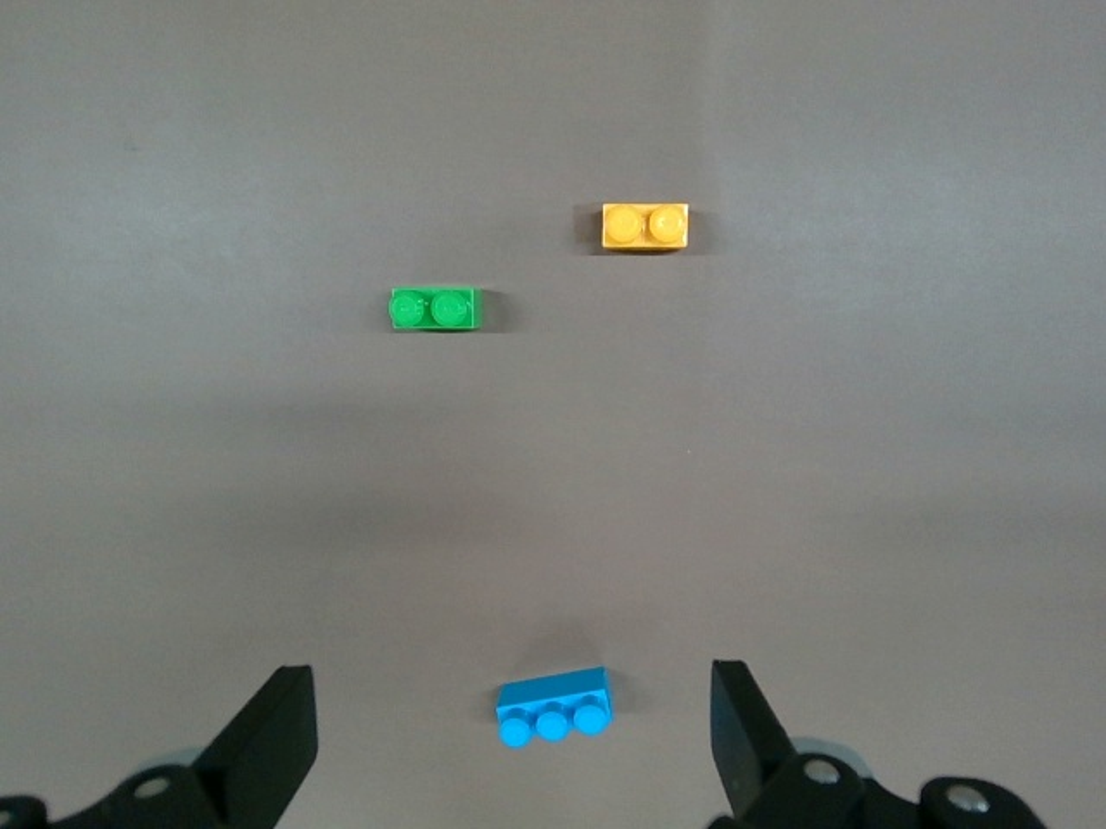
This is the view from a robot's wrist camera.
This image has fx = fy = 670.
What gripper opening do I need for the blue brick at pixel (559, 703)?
2 inches.
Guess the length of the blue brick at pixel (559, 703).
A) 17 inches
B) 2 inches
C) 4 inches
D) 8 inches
C
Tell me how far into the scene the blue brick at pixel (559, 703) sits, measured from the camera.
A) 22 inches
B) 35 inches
A
